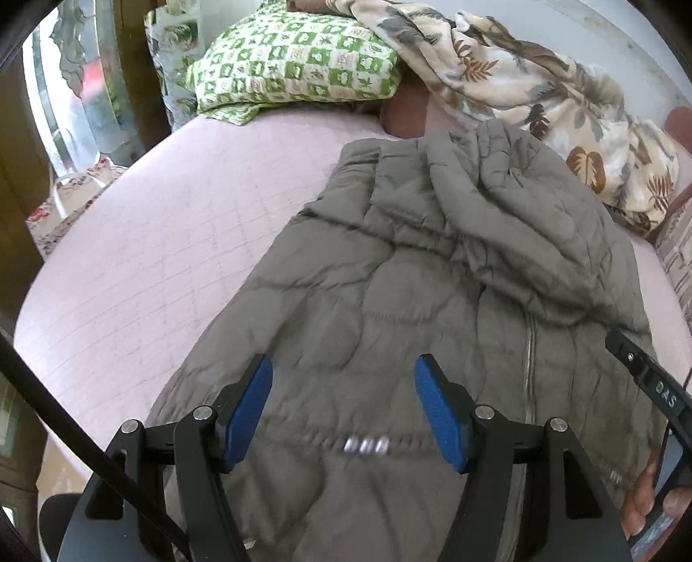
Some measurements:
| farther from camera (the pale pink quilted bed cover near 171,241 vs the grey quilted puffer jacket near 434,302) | the pale pink quilted bed cover |
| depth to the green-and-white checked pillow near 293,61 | 387 millimeters |
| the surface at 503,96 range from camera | 378 millimeters |
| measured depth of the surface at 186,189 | 354 millimeters |
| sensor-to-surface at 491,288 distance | 222 millimeters |
